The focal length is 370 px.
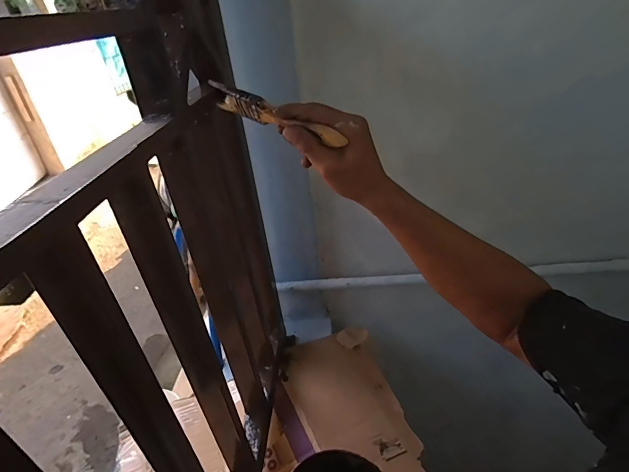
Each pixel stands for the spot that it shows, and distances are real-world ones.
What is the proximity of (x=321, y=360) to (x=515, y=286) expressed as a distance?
442mm

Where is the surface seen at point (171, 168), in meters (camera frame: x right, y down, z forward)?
(-0.144, -0.067, 0.361)

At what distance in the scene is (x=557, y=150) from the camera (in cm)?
48.0

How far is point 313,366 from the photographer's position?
73.3 cm

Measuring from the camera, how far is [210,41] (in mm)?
432

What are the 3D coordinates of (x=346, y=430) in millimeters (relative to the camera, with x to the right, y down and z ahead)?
(51, 326, 623)

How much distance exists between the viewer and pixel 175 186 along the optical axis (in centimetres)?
37.4

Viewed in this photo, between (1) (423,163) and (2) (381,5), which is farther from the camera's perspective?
(1) (423,163)

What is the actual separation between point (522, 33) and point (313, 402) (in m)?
0.62

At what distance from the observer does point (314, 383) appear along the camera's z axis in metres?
0.70

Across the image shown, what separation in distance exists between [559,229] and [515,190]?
8.1 centimetres

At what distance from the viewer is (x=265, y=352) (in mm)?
642

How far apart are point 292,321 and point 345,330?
0.12 meters

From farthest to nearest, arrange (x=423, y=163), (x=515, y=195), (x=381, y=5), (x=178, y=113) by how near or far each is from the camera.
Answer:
(x=423, y=163), (x=515, y=195), (x=381, y=5), (x=178, y=113)

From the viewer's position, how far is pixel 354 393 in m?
0.70

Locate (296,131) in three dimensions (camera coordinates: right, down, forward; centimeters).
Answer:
(-2.0, -10.9, 38.4)

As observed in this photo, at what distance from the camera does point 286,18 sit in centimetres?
52.0

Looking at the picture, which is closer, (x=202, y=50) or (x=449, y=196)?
(x=202, y=50)

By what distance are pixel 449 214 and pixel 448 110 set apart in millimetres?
191

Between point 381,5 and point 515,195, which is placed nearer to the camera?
point 381,5

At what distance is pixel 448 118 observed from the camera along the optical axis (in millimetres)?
576

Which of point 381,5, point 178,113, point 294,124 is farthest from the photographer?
point 381,5

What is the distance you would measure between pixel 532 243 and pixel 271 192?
44.6 cm
